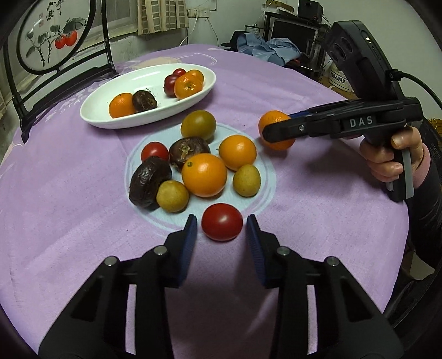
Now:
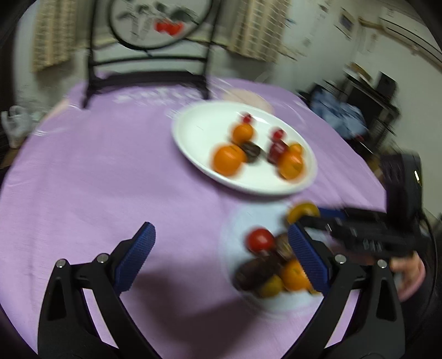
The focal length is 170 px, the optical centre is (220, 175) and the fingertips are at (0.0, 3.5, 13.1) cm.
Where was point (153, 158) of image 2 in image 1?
[72, 140]
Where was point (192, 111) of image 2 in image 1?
[97, 92]
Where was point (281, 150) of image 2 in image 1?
[173, 80]
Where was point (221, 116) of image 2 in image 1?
[124, 84]
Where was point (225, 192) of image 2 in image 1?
[126, 134]
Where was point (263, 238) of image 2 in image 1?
[149, 149]
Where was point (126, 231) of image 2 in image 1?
[56, 201]
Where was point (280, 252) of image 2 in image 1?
[179, 159]
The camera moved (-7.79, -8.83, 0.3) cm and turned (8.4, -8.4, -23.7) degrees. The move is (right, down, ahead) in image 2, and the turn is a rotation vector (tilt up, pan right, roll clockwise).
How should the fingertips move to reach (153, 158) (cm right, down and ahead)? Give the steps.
Same point in image 1: (72, 140)
Lens distortion: too large to triangulate
Depth ≈ 24.0 cm
Right of the camera ≈ -10.1 cm
Down from the camera ≈ -2.6 cm
Offset = (right, down, depth) - fingertips = (-10.1, -2.6, 24.0) - (0.0, 3.5, 13.1) = (-10.1, -6.1, 10.9) cm
Is that point where the fingertips would close? no
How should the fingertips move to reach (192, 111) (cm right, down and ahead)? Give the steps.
Same point in image 1: (97, 92)
Lens distortion: too large to triangulate
Depth ≈ 30.6 cm
Right of the camera ≈ -5.4 cm
Down from the camera ≈ -12.2 cm
Offset = (right, down, depth) - fingertips = (-5.4, -12.2, 30.6) - (0.0, 3.5, 13.1) = (-5.4, -15.7, 17.5) cm
Is that point where the fingertips would close? no
